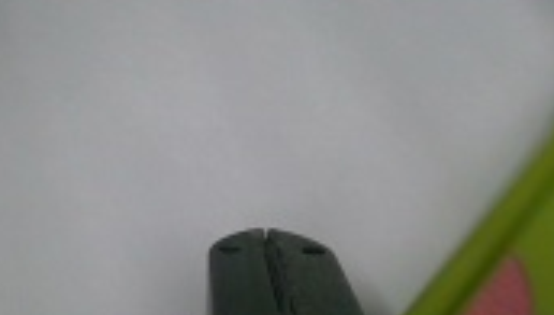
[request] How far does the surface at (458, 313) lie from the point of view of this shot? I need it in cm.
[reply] 10.1 centimeters
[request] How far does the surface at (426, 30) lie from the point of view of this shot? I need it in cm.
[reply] 14.3 centimeters
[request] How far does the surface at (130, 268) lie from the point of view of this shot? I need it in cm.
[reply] 11.9 centimeters
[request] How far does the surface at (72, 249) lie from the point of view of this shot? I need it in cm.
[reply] 12.1 centimeters
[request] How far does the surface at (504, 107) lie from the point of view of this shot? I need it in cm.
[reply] 13.5 centimeters
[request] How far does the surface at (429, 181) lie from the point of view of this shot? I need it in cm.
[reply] 12.7 centimeters
